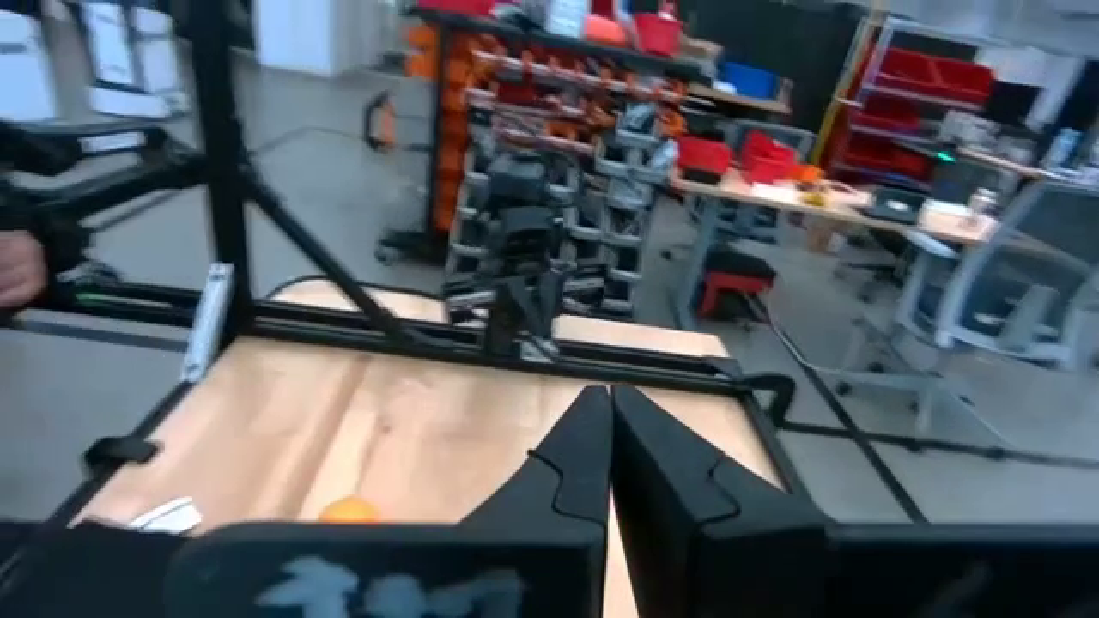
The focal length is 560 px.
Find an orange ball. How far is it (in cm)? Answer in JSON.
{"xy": [340, 507], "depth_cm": 50.2}
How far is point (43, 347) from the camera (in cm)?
174.5
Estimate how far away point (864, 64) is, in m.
3.75
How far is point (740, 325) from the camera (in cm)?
290.8
